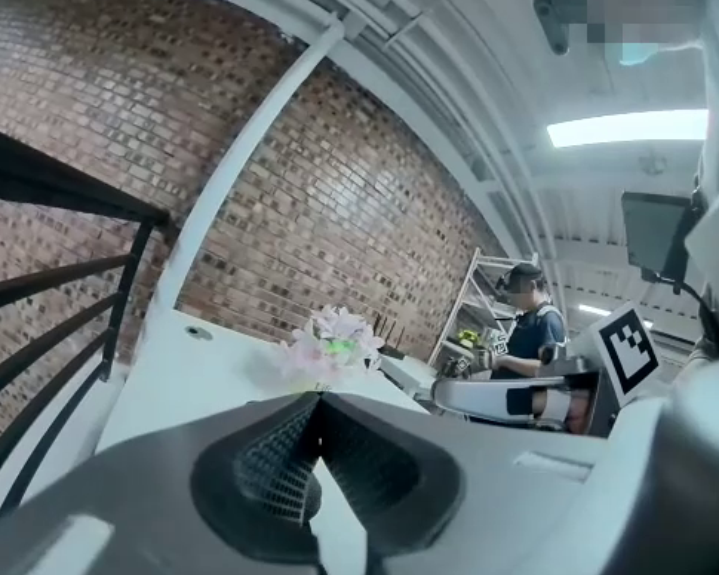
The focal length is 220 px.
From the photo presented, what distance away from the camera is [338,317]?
1.489 ft

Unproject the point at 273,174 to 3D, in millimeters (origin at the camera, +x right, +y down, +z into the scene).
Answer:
(-446, -618, 1060)

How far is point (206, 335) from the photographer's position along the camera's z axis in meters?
0.426

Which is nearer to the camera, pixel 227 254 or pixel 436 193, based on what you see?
pixel 227 254

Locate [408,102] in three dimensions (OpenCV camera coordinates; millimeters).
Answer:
(441, -1426, 1464)

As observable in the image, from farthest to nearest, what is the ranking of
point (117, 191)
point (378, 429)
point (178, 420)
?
1. point (117, 191)
2. point (178, 420)
3. point (378, 429)

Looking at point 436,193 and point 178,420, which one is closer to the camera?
point 178,420

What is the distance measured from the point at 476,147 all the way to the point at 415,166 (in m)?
0.625

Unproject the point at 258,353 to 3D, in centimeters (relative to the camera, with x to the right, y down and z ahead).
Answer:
(-24.2, 16.5, 49.9)

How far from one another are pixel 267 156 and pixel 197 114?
0.440 meters

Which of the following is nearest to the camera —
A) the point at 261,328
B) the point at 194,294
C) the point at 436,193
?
the point at 194,294

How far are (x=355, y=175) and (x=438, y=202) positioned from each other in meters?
0.832

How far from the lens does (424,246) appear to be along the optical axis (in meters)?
1.801

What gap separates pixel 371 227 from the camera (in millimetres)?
1478

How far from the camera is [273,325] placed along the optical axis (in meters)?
1.225

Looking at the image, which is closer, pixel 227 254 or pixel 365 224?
pixel 227 254

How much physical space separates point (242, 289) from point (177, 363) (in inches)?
34.56

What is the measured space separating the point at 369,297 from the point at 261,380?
1217 mm

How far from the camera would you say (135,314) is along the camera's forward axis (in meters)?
0.773

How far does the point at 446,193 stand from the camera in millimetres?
1862

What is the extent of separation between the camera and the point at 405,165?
1.552m

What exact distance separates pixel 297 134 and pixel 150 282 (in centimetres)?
113.6

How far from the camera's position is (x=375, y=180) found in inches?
56.39
